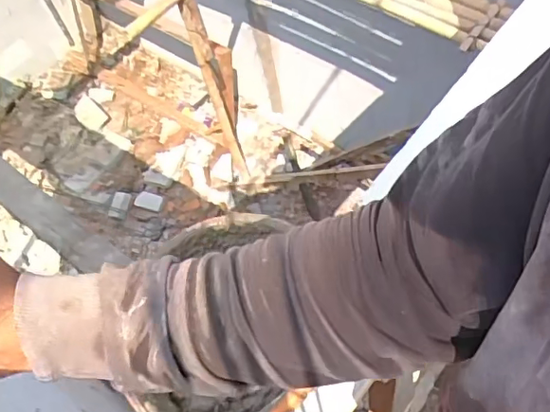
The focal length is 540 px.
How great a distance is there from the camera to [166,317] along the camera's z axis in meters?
0.344

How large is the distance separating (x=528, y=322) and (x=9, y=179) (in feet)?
6.429

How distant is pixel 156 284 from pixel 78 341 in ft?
0.191

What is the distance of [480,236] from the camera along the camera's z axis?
29.0 centimetres

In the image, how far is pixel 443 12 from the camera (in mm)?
2438

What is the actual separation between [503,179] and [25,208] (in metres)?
1.914

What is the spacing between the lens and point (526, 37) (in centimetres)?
112.2

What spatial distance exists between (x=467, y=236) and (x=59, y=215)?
1777 millimetres

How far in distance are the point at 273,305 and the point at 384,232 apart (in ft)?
0.287

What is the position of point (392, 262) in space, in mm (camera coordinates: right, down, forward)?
(78, 38, 346)

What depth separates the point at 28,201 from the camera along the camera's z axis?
1932mm

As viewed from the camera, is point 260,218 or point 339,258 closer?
point 339,258

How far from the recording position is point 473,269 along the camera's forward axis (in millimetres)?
295

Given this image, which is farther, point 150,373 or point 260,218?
point 260,218

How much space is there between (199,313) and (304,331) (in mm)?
70

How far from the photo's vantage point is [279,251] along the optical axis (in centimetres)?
36.9

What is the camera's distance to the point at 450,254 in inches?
11.82

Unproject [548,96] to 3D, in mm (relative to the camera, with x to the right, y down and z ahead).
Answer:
(136, -54, 258)

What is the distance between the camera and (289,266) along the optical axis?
36.1 cm

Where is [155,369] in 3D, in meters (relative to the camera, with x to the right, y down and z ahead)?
(-0.075, 0.107, 0.355)
